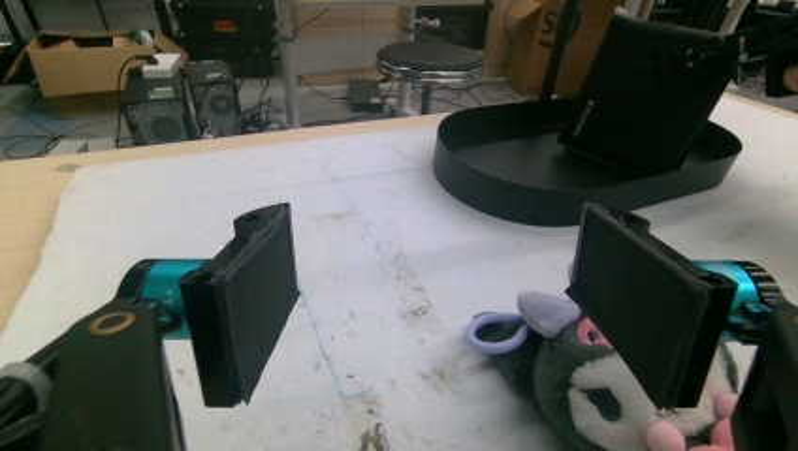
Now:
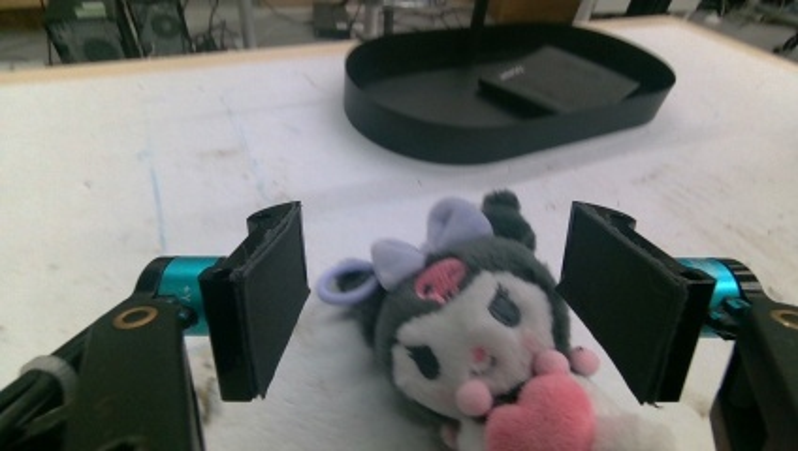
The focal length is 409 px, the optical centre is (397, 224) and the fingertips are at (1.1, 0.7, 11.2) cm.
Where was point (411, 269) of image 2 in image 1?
[572, 318]
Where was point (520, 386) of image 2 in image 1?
[709, 427]
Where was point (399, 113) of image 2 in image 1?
[491, 176]
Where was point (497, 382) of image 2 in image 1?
[684, 423]
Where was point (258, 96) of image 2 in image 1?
[355, 165]
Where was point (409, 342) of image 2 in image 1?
[586, 386]
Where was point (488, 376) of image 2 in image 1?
[673, 418]
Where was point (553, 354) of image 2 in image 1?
[730, 396]
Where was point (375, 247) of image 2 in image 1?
[521, 299]
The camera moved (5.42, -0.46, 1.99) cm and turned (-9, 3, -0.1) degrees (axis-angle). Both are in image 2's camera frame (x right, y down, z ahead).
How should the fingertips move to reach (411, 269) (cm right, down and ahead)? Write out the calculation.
In image 1: (572, 318)
Lens distortion: small
With the camera's turn undone = (572, 318) rotated by (9, -3, 0.1) degrees = (543, 251)
Shift in x = 543 - 411 = 132 px
Pixels from centre = 543 - 397 = 146 px
Depth = (focal length · move right - pixels from centre · move ahead) / shift = (409 · 5.42 - 146 · 1.99) / 132 = (2216.78 - 290.54) / 132 = 1926.24 / 132 = 14.6 cm
Right of the camera = (x - centre x) · depth / focal length = (411 - 397) · 14.6 / 409 = 0.5 cm
Down from the camera = (y - centre y) · depth / focal length = (269 - 224) · 14.6 / 409 = 1.6 cm
From the fingertips = (right, down, depth) - fingertips = (0.5, 1.6, 14.6) - (1.1, 0.7, 11.2) = (-0.6, 0.9, 3.4) cm
Between the fingers? no
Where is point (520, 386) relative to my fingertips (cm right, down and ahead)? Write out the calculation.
In image 1: (709, 427)
Lens distortion: small
With the camera's turn undone = (709, 427) rotated by (9, -3, 0.1) degrees = (659, 347)
Shift in x = 659 - 520 = 139 px
Pixels from centre = 659 - 397 = 262 px
Depth = (focal length · move right - pixels from centre · move ahead) / shift = (409 · 5.42 - 262 · 1.99) / 139 = (2216.78 - 521.38) / 139 = 1695.4 / 139 = 12.2 cm
Right of the camera = (x - centre x) · depth / focal length = (520 - 397) · 12.2 / 409 = 3.7 cm
Down from the camera = (y - centre y) · depth / focal length = (386 - 224) · 12.2 / 409 = 4.8 cm
From the fingertips = (right, down, depth) - fingertips = (3.7, 4.8, 12.2) - (1.1, 0.7, 11.2) = (2.6, 4.1, 1.0) cm
Between the fingers? no
